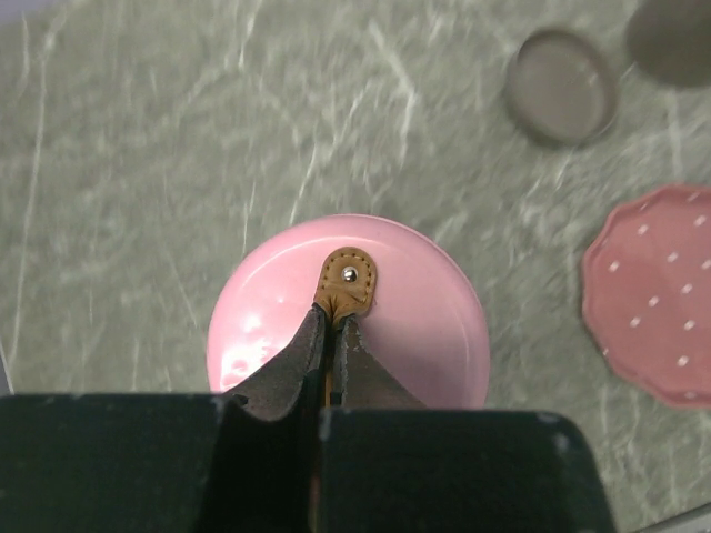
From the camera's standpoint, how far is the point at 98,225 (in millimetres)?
437

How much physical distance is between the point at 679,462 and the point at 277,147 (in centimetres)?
46.7

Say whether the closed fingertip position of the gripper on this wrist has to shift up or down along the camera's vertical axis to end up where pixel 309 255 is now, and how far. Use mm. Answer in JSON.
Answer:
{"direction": "up", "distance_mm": 22}

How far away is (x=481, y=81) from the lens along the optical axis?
0.43 meters

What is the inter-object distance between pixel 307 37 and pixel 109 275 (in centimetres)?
31.7

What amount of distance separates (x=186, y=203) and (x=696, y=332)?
0.49m

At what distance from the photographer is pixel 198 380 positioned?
40.9 centimetres

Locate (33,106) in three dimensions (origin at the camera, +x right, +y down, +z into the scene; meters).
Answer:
(-0.343, -0.175, 0.461)

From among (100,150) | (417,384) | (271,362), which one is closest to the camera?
(271,362)

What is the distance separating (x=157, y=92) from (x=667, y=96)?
0.51 m

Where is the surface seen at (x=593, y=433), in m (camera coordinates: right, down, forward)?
(0.212, 0.145, 0.381)

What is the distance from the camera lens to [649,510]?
0.37 metres

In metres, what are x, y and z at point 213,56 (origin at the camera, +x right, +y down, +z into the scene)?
(-0.148, -0.225, 0.456)

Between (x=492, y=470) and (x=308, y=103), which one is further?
(x=308, y=103)

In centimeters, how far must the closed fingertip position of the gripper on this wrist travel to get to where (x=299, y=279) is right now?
2.0

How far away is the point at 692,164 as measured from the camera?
1.340 ft

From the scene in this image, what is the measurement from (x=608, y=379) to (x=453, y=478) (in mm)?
428

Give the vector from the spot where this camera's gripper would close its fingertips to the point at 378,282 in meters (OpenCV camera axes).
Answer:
(0.014, -0.013, 0.001)

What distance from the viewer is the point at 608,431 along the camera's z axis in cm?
38.0

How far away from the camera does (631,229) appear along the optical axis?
39.4 cm

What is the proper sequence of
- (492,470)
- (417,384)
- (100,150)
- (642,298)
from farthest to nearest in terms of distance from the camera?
(100,150), (642,298), (417,384), (492,470)

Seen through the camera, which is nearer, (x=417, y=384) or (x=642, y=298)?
(x=417, y=384)

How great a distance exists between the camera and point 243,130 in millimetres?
442

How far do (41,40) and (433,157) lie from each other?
1.460 feet

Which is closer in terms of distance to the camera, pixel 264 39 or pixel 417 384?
pixel 417 384

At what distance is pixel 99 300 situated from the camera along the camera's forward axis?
42.6 centimetres

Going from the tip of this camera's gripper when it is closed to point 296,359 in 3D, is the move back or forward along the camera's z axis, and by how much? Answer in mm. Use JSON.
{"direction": "back", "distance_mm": 50}
